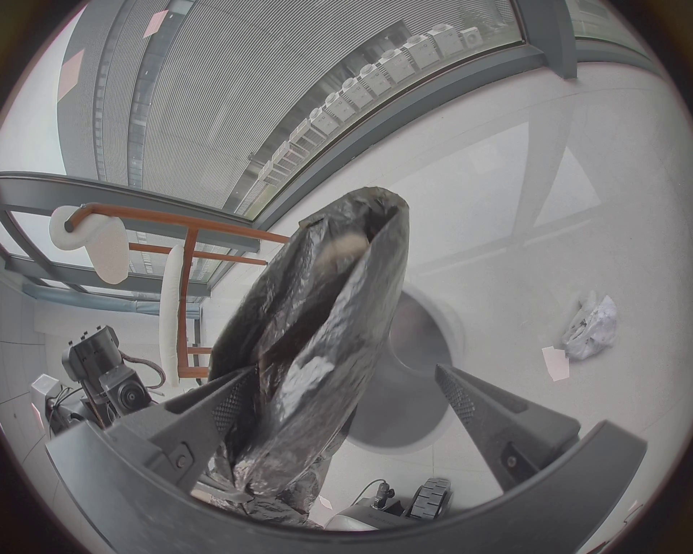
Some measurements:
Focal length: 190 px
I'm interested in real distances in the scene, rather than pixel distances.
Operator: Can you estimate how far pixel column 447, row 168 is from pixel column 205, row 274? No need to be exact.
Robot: 2.03 meters
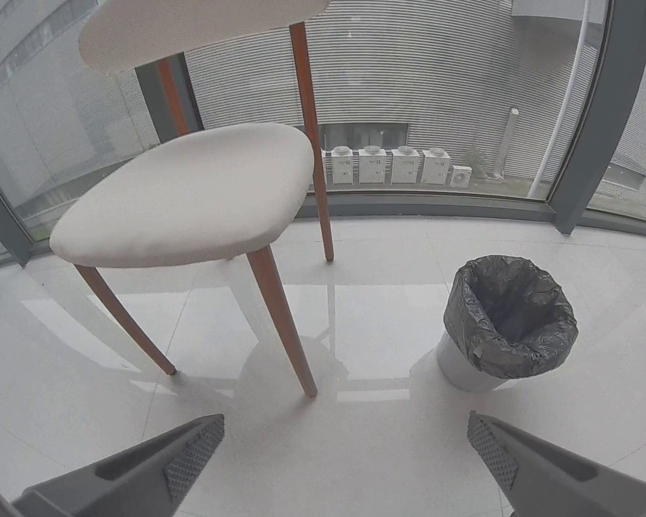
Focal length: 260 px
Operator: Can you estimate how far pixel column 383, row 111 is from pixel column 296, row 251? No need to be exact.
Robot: 0.54 meters
